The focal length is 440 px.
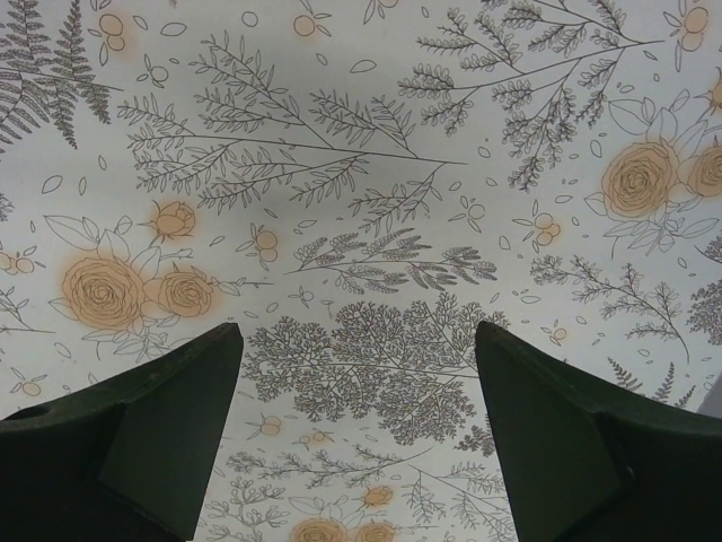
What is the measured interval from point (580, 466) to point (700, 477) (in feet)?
0.093

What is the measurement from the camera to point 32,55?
0.182 meters

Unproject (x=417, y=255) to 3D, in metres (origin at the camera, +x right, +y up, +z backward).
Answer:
(0.029, 0.011, -0.231)

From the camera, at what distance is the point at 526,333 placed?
0.840 ft

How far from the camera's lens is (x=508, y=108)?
205 millimetres

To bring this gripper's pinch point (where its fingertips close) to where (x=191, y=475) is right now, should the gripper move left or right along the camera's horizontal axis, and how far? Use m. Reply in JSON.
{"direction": "left", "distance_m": 0.040}

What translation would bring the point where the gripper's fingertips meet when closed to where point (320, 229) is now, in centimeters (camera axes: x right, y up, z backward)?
(-1.9, 4.2, -7.2)

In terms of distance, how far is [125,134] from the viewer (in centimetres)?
19.7

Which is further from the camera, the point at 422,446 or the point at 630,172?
the point at 422,446

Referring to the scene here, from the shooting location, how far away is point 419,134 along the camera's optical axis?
0.678 ft

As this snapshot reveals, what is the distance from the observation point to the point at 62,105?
0.622 ft

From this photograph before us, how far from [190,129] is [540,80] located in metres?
0.161

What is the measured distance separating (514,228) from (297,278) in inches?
4.56

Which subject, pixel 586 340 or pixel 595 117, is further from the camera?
pixel 586 340

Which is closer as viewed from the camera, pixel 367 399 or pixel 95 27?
pixel 95 27

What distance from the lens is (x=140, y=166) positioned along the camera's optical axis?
202mm

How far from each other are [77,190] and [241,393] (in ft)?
0.446

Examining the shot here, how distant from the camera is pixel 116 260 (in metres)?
0.219

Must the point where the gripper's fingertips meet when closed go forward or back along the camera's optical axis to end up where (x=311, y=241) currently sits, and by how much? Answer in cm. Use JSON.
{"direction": "forward", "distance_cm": 7.4}

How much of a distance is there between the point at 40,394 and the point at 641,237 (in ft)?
1.126

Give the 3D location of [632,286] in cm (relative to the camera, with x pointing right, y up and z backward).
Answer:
(15.3, -0.6, -24.9)

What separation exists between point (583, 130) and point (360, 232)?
0.388 feet

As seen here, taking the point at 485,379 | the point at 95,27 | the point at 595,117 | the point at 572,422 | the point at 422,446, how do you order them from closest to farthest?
1. the point at 572,422
2. the point at 485,379
3. the point at 95,27
4. the point at 595,117
5. the point at 422,446

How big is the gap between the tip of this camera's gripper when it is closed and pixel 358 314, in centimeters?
9.3

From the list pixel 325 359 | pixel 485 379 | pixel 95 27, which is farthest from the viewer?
pixel 325 359

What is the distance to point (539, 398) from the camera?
0.095 meters

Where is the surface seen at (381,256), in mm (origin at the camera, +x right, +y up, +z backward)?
(11, 10, -230)
